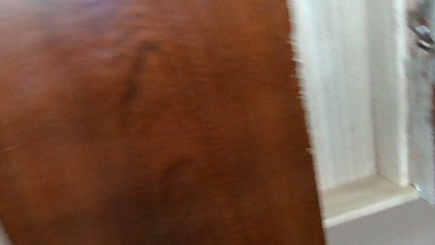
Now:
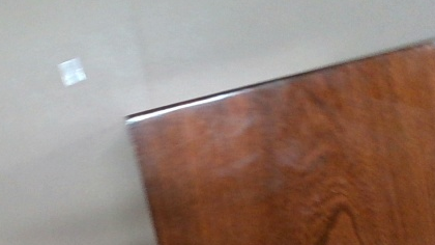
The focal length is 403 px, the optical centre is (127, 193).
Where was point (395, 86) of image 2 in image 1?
out of view
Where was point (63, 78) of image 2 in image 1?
out of view
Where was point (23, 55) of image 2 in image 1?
out of view
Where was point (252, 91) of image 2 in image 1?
out of view
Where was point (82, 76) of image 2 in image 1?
out of view
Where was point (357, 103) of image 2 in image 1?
out of view
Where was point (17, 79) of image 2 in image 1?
out of view
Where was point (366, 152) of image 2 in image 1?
out of view
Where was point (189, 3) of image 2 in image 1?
out of view
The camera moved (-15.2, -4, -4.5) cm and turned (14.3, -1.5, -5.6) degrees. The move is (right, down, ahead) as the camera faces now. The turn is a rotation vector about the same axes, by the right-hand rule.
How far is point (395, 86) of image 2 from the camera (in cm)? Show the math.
Same point in image 1: out of view, so can't triangulate
Estimated depth ≈ 31.7 cm
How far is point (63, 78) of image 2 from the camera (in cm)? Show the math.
Same point in image 1: out of view, so can't triangulate
Estimated depth ≈ 52.0 cm
